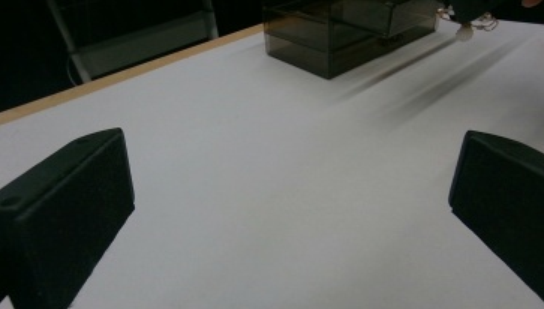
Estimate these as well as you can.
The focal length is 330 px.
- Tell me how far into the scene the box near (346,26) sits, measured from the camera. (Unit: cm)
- It's roughly 36.6 cm from the lens.
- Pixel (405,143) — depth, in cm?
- Close to 29.9 cm.
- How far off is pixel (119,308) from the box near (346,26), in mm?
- It comes to 342 mm.
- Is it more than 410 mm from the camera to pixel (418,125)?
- No
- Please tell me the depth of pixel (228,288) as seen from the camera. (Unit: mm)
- Estimated at 200 mm.
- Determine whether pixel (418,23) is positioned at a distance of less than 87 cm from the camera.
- Yes
